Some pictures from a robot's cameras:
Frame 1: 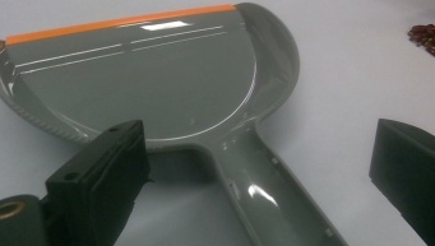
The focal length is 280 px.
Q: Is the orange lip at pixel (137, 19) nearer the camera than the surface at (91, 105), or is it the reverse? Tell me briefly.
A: Going with the surface at (91, 105).
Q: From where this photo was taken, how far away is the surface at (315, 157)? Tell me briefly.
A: It's about 0.164 m away.
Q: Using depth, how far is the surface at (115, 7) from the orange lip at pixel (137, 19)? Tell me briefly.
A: About 0.034 m.
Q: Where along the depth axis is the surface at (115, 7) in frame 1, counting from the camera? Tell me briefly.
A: Maybe 0.238 m.
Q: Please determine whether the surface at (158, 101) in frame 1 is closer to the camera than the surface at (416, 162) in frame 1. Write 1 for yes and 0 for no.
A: 0
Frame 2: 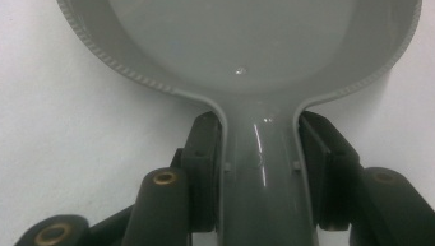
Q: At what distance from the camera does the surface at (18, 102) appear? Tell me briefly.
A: It's 0.130 m away.
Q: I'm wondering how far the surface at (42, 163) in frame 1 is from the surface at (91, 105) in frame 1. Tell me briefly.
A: They're about 0.040 m apart.
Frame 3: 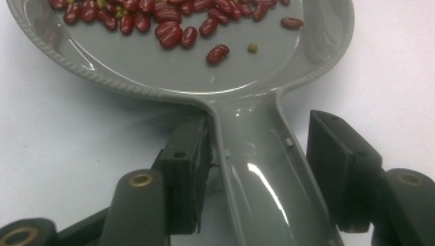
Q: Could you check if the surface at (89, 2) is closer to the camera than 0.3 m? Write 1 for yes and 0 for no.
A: 1
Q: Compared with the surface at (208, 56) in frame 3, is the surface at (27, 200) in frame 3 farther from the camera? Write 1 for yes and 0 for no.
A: 0
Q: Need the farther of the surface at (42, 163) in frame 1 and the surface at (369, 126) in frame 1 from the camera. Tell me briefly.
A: The farther one is the surface at (369, 126) in frame 1.
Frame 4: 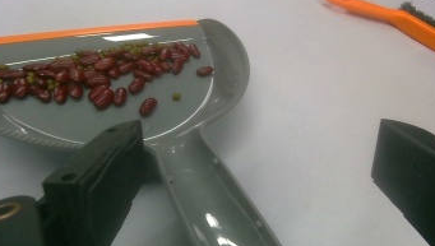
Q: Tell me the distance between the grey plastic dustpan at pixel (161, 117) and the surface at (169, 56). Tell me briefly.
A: That's roughly 0.063 m.
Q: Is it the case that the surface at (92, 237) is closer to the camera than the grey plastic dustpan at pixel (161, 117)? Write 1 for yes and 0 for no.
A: 1
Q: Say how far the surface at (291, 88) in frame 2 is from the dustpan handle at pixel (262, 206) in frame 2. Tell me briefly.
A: Straight line: 0.058 m.
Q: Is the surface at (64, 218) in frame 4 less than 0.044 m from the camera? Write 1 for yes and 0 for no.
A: 0
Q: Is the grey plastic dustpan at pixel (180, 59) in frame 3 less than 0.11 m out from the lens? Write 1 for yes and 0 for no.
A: 0
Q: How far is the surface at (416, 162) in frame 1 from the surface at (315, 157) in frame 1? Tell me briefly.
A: Close to 0.094 m.
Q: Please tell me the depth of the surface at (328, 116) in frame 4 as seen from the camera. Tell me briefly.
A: 0.220 m or so.
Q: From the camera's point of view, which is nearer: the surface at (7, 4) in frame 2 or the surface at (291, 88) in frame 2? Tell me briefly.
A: The surface at (291, 88) in frame 2 is closer.
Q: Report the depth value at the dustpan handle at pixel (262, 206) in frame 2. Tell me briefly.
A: Looks like 0.078 m.
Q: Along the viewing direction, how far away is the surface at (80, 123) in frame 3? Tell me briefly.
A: 0.130 m from the camera.
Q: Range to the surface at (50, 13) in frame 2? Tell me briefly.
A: I'd say 0.148 m.
